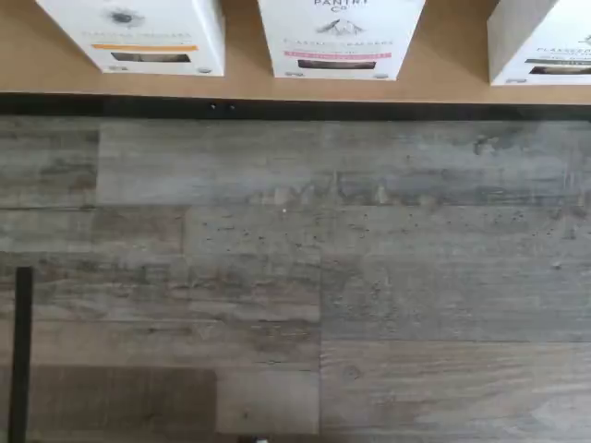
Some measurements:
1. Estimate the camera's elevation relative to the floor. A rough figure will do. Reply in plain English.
The camera is 595 millimetres above the floor.
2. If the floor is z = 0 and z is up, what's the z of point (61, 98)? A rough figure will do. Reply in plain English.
Measured up from the floor, point (61, 98) is at 58 millimetres.
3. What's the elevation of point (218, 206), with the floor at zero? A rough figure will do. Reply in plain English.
Measured up from the floor, point (218, 206) is at 0 millimetres.
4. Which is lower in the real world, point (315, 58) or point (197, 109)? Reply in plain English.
Of point (315, 58) and point (197, 109), point (197, 109) is lower.
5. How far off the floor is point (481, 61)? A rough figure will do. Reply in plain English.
Measured up from the floor, point (481, 61) is at 71 millimetres.
